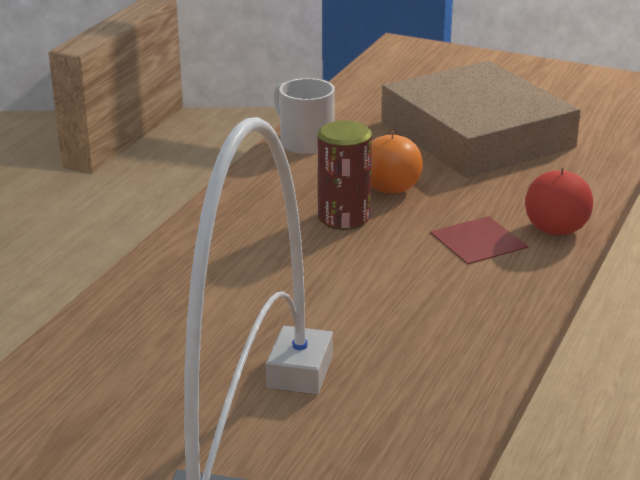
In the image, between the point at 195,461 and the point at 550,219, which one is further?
the point at 550,219

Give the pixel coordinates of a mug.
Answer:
[303, 112]

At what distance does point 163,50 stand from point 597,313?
1.63m

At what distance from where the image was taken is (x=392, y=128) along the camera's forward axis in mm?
1845

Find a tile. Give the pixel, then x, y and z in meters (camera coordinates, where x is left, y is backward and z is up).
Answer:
[478, 240], at (-0.193, -1.558, -0.001)

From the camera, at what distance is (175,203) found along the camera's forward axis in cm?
356.3

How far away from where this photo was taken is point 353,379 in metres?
1.31

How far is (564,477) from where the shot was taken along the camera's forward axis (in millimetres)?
2545

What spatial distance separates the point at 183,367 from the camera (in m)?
1.33

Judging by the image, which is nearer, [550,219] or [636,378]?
[550,219]

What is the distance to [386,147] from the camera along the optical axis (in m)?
1.63

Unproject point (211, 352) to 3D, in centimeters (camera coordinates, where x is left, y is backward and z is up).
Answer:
(11.5, -135.6, -11.9)

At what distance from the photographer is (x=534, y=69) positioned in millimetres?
2041

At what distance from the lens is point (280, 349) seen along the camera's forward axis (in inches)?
51.25

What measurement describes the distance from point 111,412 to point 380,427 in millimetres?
266

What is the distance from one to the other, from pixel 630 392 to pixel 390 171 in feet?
4.49

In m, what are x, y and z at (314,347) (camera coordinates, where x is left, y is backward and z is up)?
(0.006, -1.305, -0.109)

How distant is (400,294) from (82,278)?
1890 mm

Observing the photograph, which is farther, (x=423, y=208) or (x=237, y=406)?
(x=423, y=208)
